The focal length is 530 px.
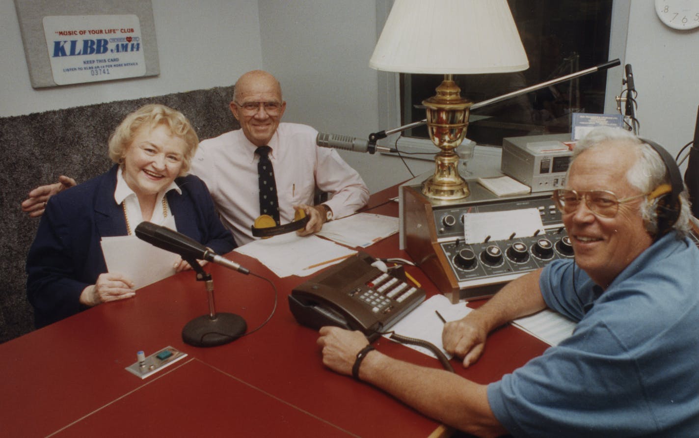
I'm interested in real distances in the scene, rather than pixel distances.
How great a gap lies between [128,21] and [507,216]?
81.7 inches

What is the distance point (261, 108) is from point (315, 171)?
407 millimetres

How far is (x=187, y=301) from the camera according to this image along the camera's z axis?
142 cm

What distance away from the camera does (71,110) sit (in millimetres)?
2432

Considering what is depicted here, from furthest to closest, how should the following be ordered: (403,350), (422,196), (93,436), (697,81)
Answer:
(697,81) > (422,196) > (403,350) > (93,436)

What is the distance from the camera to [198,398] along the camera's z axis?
1030 mm

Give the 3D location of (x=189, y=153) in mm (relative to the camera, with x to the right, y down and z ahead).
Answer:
(-536, -218, 1780)

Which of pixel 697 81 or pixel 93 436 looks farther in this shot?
pixel 697 81

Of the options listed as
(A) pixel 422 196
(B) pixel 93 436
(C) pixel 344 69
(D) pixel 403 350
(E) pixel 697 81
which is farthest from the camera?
(C) pixel 344 69

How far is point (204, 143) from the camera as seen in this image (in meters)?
2.35

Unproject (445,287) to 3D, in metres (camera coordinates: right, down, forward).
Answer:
(0.25, 0.18, 1.40)

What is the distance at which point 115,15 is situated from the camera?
8.25ft

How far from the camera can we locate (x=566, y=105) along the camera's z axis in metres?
2.44

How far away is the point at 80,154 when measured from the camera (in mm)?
2479

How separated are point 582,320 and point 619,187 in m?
0.25

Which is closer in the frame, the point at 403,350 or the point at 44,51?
the point at 403,350

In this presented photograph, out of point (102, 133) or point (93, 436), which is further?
point (102, 133)

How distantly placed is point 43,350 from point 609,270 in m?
1.22

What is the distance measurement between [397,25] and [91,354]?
1.15 metres

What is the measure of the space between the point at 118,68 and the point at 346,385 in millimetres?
2147

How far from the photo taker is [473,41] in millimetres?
1413

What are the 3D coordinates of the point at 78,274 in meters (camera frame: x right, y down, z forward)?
(-0.84, 0.17, 1.65)

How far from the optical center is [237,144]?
2.34 meters
